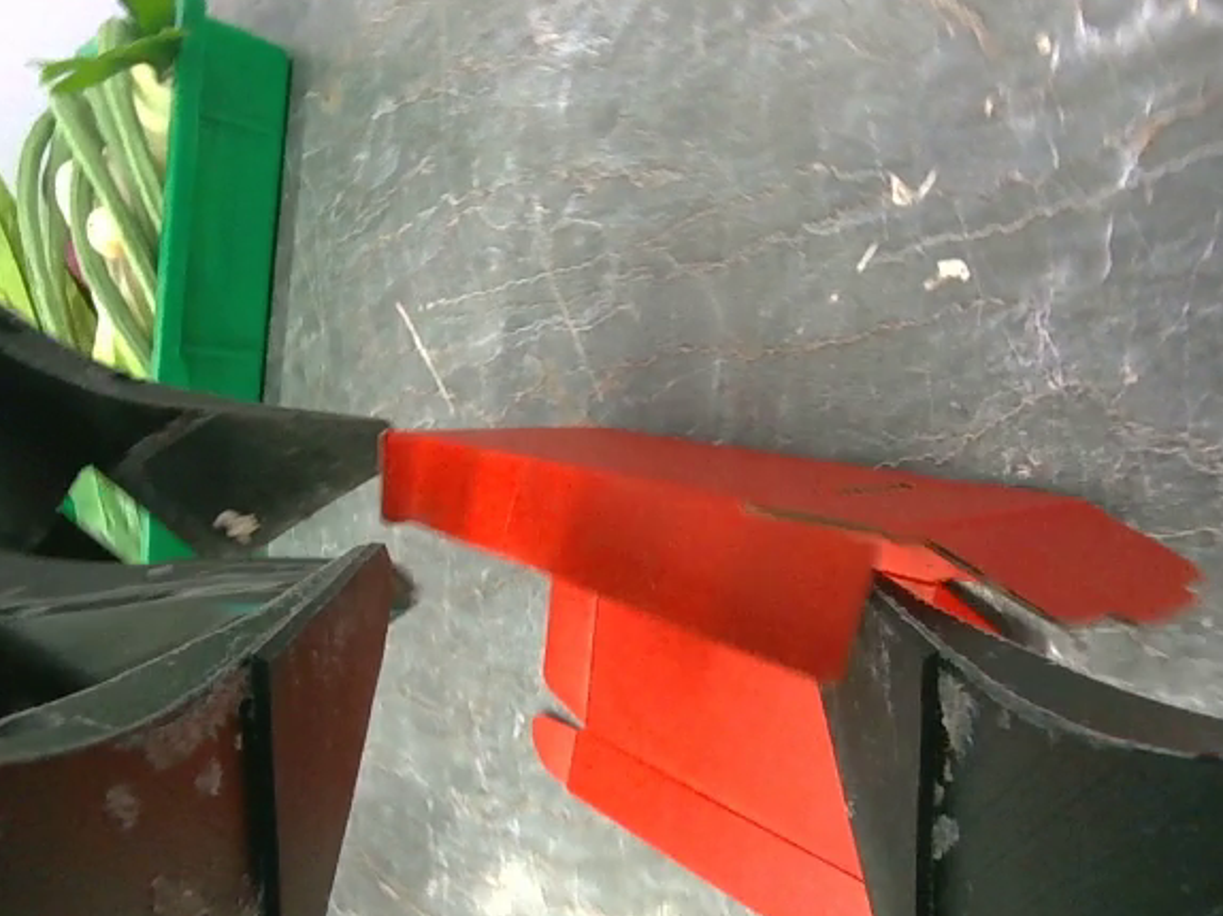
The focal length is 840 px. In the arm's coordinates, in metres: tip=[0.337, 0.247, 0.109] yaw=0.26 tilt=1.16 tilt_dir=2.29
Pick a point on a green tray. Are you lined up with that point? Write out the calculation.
Green tray: at (233, 77)
Spot straight below the gripper: (613, 564)
Offset right in the image ≈ -0.324 m
Offset up in the image ≈ 0.247 m
Image right, in the arm's axes = (cos(yaw), sin(yaw)) = (cos(0.26), sin(0.26)) = (0.966, 0.257)
Image up, in the arm's axes = (-sin(yaw), cos(yaw)) = (-0.257, 0.966)
Move = offset right · image right + offset up · image up = -0.324 · (0.966, 0.257) + 0.247 · (-0.257, 0.966) = (-0.376, 0.155) m
Target = tip + move = (0.337, 0.247) + (-0.376, 0.155) = (-0.039, 0.402) m
Length of the move = √((-0.376)² + 0.155²) = 0.407 m
Lined up (within 0.02 m)? 0.407 ≥ 0.02, so no
